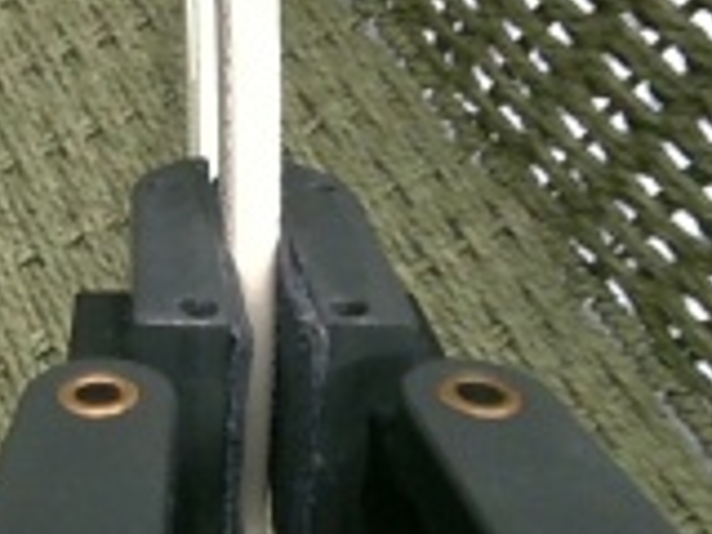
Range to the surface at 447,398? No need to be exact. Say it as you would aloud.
Eight centimetres.
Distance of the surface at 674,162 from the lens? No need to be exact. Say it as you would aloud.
Twenty-two centimetres.
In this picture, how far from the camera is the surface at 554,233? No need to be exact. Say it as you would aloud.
Twenty-six centimetres.
